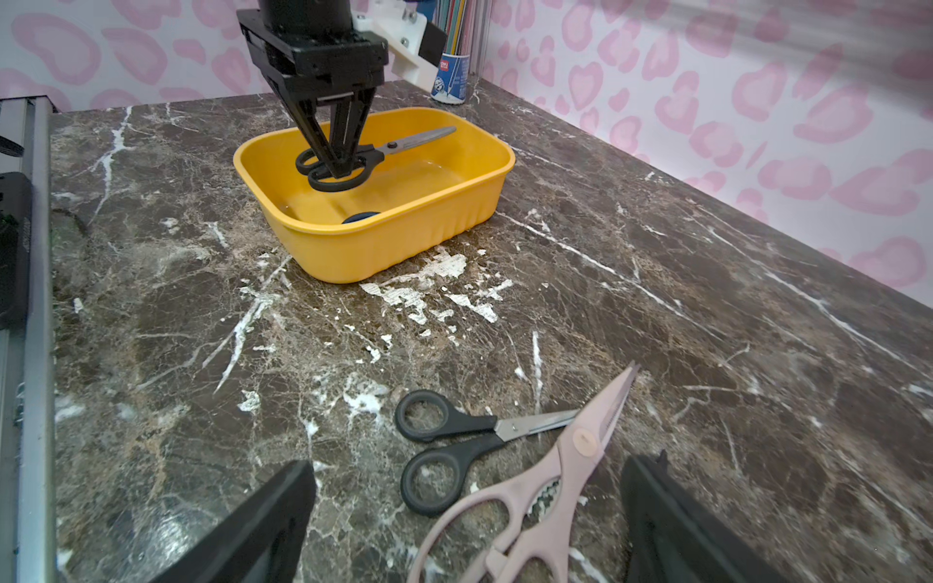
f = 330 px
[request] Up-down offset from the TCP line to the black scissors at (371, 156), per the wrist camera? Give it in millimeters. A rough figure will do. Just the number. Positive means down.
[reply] -58
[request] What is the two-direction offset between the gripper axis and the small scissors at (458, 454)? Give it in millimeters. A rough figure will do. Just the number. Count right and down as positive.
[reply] [-4, 81]
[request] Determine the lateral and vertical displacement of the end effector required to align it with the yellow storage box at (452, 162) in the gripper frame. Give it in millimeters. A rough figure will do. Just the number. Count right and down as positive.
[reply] [-18, -39]
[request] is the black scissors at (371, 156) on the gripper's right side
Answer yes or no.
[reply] No.
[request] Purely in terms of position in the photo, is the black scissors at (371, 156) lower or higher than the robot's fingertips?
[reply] Higher.
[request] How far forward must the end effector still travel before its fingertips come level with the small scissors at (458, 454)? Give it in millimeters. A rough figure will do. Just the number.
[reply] 73
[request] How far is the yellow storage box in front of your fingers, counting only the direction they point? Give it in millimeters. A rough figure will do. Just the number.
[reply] 380
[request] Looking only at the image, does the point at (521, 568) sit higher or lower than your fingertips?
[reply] Lower.
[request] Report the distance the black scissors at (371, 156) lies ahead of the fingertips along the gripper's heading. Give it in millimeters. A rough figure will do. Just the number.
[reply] 261
